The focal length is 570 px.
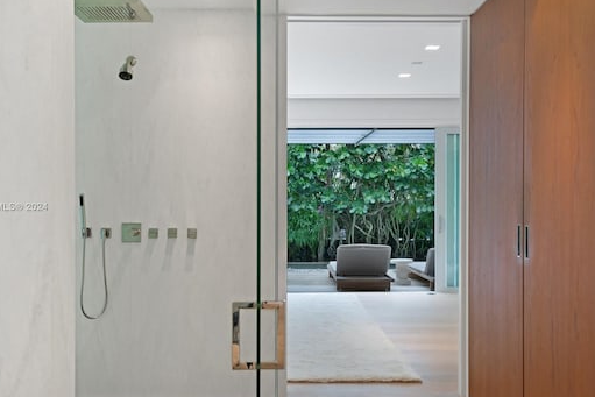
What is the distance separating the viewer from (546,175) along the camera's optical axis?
7.89 feet

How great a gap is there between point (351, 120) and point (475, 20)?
386 centimetres

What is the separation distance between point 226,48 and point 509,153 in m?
1.72

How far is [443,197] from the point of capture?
757 centimetres

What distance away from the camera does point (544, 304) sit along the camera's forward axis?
241 centimetres

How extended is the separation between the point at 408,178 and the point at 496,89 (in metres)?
8.83

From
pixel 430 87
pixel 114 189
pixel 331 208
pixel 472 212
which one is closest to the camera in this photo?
pixel 114 189

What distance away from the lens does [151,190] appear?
5.33ft

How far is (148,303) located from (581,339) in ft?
5.12

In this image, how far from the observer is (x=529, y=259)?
2558mm

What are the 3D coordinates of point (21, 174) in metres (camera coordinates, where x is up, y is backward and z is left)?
(0.07, -1.67, 0.83)

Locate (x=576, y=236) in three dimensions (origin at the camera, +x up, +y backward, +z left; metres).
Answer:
(-0.14, -2.15, -1.03)

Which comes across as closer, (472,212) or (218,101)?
(218,101)

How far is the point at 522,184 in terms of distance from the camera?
2.63m

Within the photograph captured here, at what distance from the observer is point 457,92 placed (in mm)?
7022

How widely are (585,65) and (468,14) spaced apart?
138 cm

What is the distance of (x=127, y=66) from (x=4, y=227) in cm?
62

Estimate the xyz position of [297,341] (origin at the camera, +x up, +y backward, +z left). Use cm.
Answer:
(-120, -472, 0)

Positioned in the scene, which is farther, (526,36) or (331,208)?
(331,208)

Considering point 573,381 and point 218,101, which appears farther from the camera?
point 573,381

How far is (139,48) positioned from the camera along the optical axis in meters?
1.58

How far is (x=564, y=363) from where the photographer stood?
88.3 inches

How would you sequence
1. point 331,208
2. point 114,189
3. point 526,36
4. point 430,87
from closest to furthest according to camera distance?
point 114,189
point 526,36
point 430,87
point 331,208
